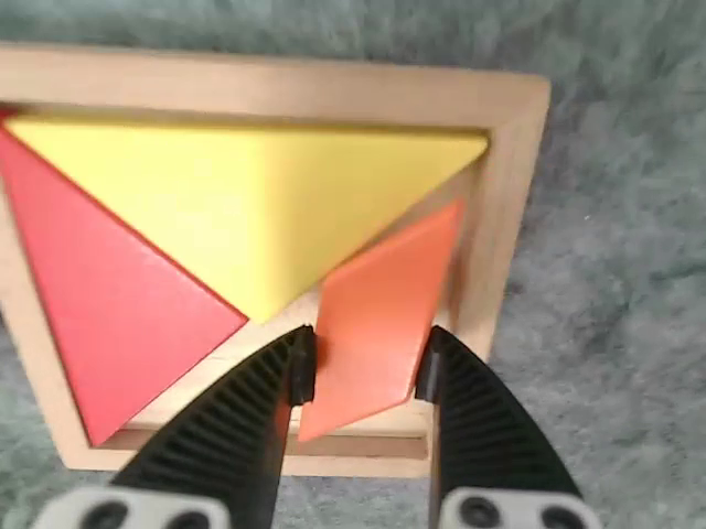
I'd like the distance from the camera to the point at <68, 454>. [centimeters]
14.8 centimeters
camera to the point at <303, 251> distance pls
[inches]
4.5 inches
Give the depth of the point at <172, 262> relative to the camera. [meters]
0.116 meters
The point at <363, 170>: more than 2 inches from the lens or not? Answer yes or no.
Yes
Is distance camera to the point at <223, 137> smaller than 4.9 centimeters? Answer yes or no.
No
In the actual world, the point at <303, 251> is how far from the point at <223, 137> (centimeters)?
3.0 centimeters
